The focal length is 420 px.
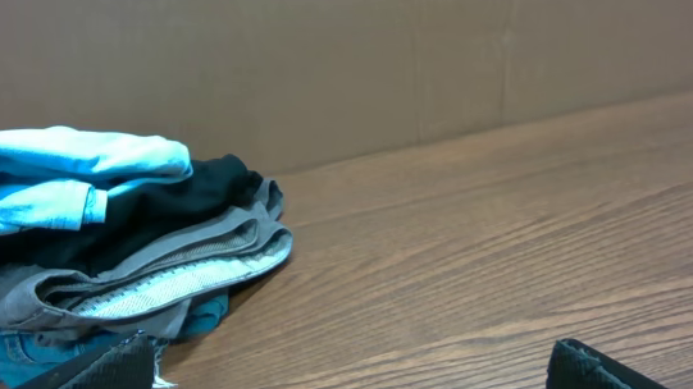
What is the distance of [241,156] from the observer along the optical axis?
1.981 feet

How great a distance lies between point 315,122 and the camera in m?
0.603

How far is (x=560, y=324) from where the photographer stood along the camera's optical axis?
30.4 centimetres

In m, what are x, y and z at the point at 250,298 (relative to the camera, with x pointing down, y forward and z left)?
(0.096, 0.381, 0.088)

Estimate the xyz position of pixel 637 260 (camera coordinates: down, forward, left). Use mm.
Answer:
(57, 352, -252)

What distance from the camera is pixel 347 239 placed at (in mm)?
446

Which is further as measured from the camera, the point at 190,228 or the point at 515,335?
the point at 190,228

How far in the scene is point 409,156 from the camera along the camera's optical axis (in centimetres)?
61.2

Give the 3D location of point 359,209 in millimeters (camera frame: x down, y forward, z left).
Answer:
(18, 499, -16)

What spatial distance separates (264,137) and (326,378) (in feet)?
1.264

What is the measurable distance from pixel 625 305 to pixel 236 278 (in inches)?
12.37

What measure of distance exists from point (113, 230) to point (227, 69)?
0.309 metres

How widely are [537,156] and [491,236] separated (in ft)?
0.673

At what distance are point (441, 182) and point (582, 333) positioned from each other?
0.267 meters

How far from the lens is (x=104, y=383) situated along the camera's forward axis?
3.05 inches

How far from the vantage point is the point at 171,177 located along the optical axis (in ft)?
1.140

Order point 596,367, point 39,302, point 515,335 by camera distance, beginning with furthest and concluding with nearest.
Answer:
point 515,335 > point 39,302 > point 596,367

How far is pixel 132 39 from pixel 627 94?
2.481 feet

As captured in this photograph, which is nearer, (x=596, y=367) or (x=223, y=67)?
(x=596, y=367)

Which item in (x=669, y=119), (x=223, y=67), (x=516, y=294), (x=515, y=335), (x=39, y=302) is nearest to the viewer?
(x=39, y=302)

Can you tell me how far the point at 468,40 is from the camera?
598 mm

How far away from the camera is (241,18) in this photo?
1.710 ft
